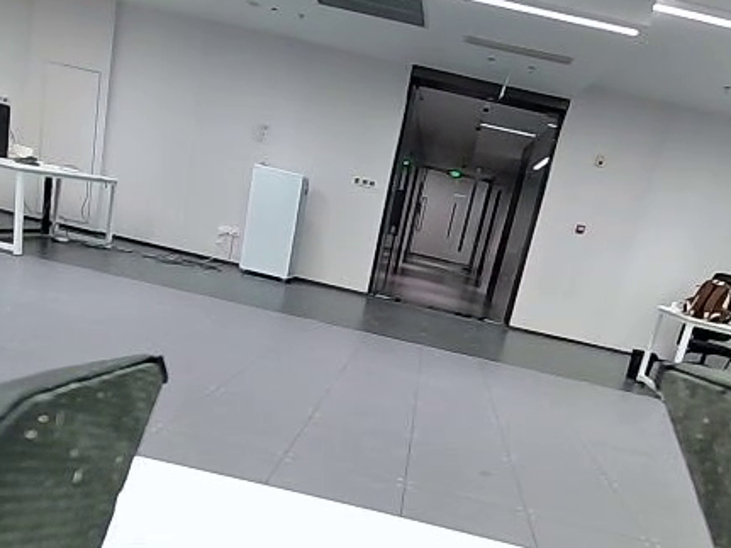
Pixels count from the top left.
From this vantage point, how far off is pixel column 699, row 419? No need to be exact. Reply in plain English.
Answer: The z-distance from the camera to pixel column 699, row 419 is 8 centimetres.
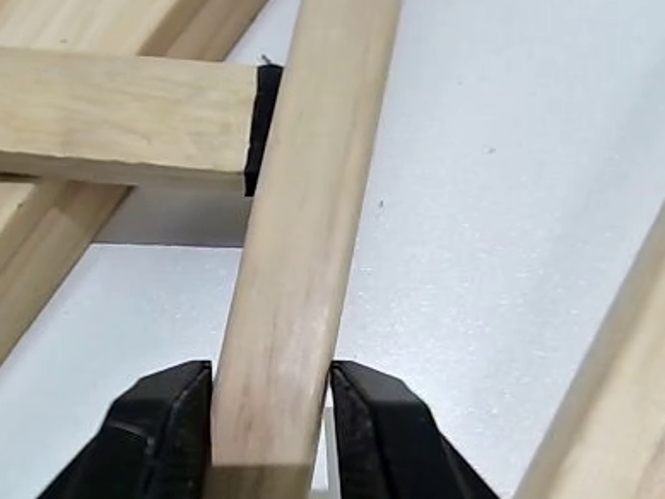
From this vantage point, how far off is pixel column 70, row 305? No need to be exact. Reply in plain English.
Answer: The z-distance from the camera to pixel column 70, row 305 is 13 centimetres.
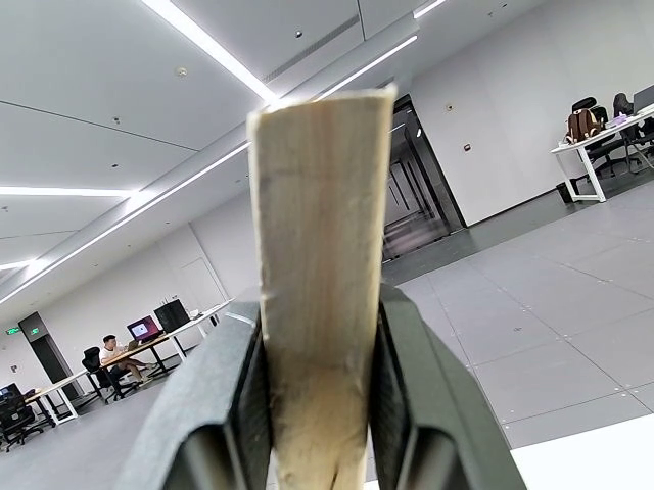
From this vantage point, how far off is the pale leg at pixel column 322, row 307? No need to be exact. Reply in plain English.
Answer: The z-distance from the camera to the pale leg at pixel column 322, row 307 is 6 centimetres.
